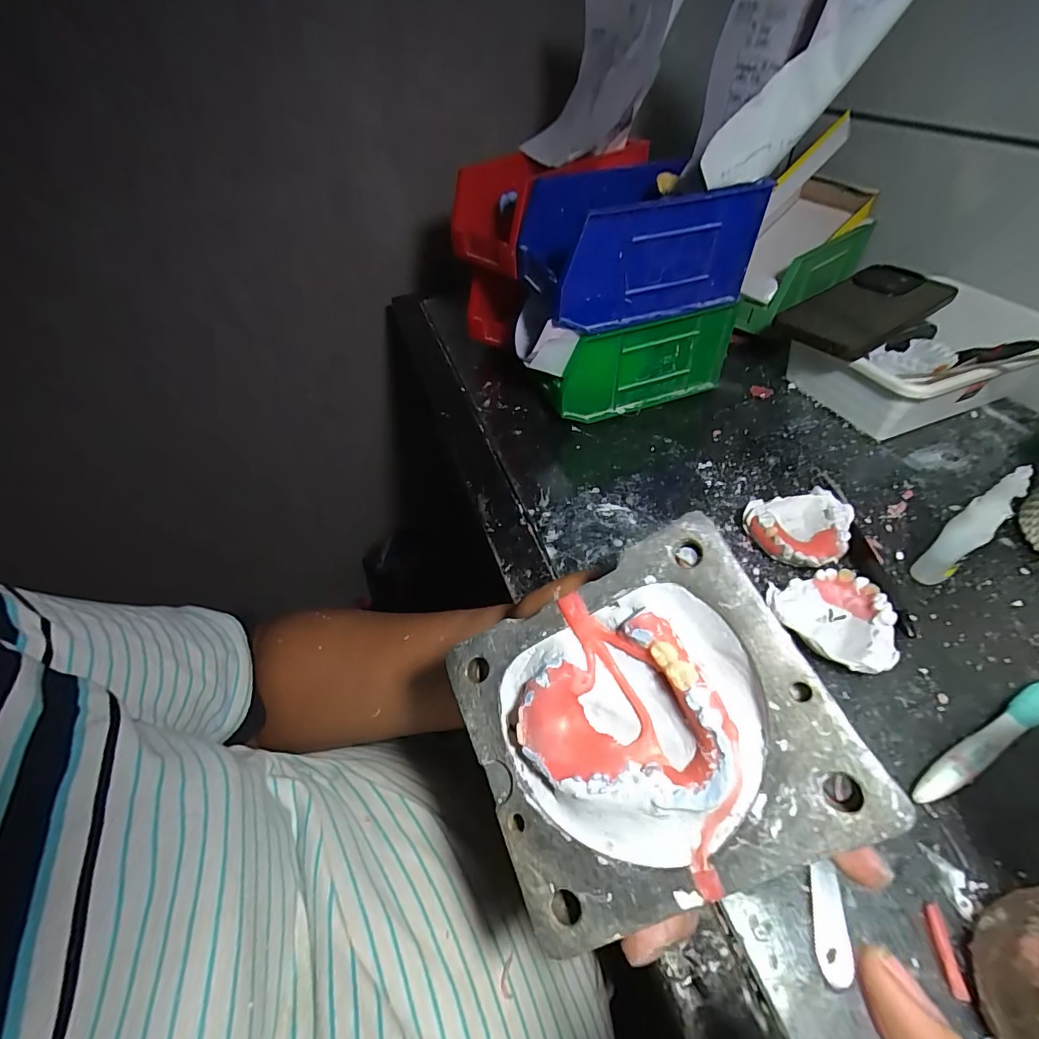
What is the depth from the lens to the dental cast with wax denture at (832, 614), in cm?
28.3
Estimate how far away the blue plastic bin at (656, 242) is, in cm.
38.8
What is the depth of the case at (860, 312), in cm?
41.7
